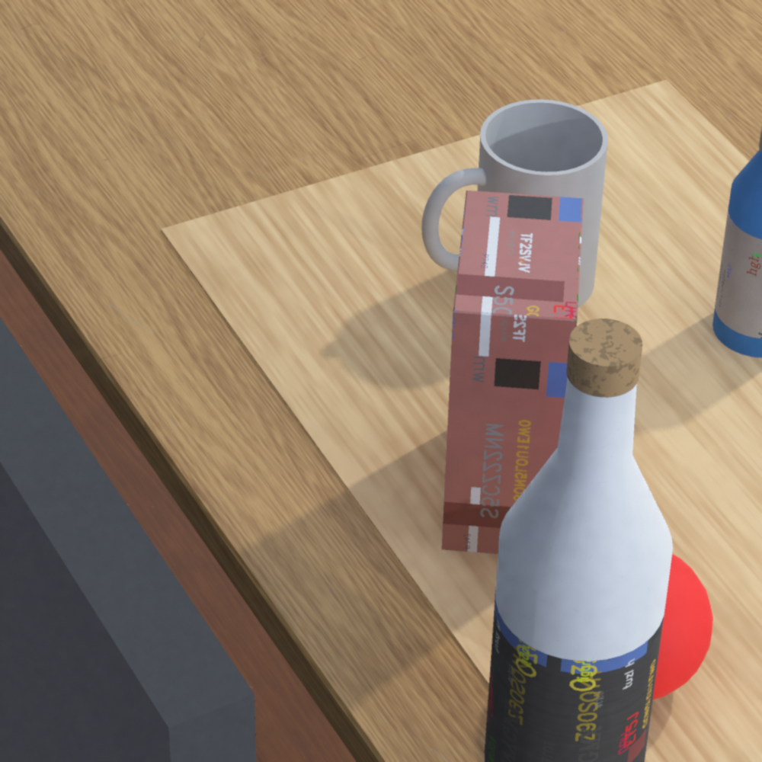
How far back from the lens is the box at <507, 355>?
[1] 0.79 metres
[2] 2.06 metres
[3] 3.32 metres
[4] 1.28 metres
4
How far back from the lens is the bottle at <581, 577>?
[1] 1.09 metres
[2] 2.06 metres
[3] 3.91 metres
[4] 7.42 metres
1
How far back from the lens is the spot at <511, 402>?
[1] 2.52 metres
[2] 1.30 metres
2
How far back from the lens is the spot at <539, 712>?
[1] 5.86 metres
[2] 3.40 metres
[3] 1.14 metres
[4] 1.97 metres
3
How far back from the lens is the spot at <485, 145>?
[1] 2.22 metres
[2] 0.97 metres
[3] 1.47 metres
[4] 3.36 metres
3
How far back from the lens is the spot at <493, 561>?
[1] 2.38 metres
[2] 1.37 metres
2
